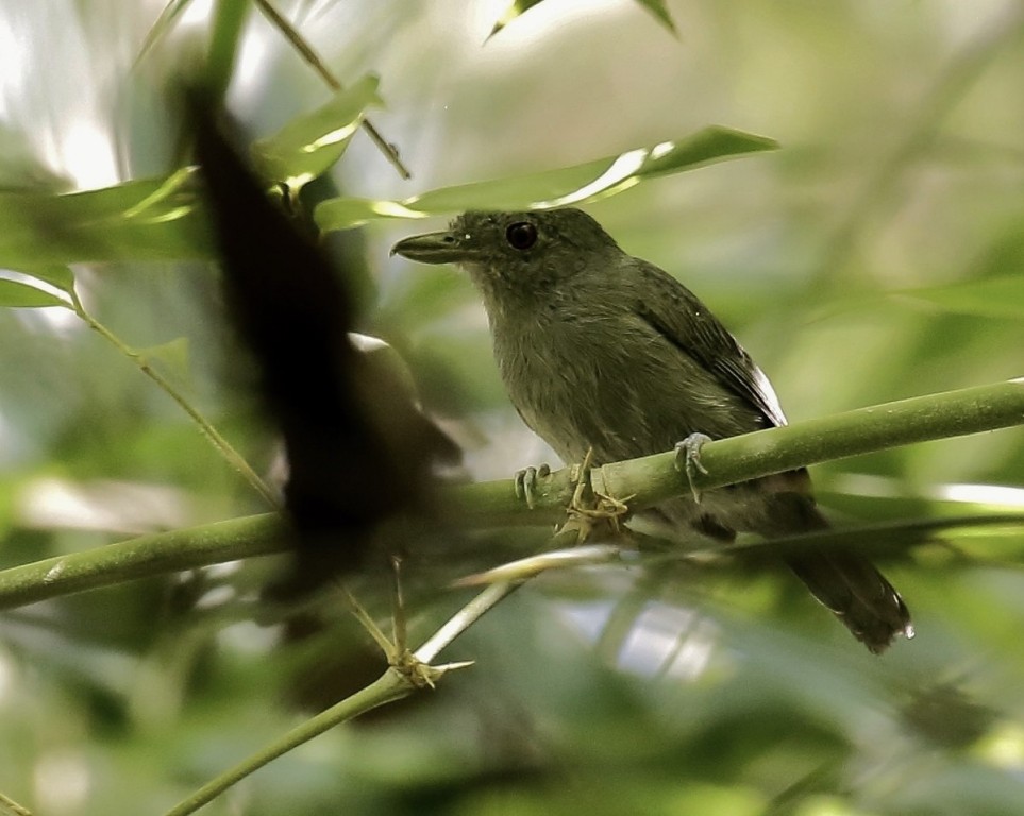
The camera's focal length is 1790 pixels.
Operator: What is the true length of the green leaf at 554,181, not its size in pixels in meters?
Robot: 0.102
